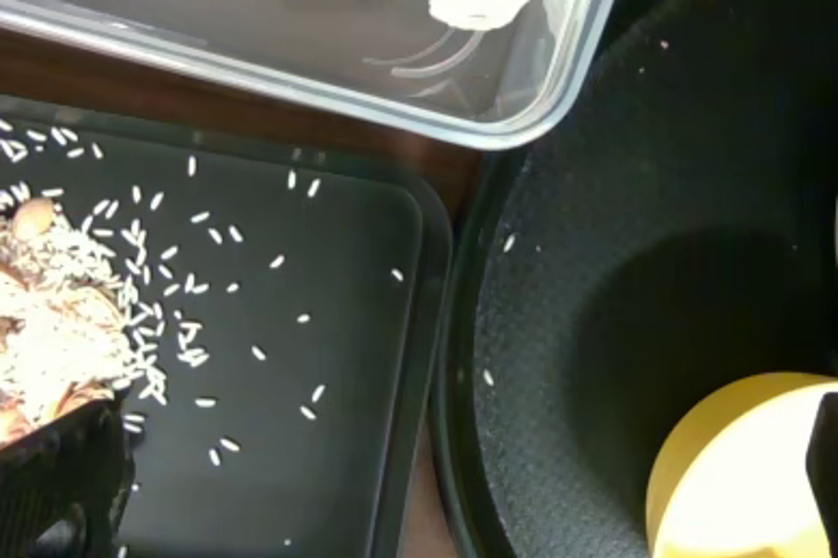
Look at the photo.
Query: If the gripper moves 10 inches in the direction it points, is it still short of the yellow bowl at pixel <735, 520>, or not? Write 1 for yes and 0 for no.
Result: 0
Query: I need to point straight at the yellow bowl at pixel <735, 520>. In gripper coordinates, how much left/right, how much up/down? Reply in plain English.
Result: Go 3.9 inches right and 6.1 inches down.
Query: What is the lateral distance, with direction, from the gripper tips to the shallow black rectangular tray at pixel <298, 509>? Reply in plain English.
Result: Should be 2.6 inches left.
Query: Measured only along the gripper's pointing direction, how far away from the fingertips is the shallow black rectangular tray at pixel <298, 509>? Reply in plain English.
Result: Roughly 4.3 inches.
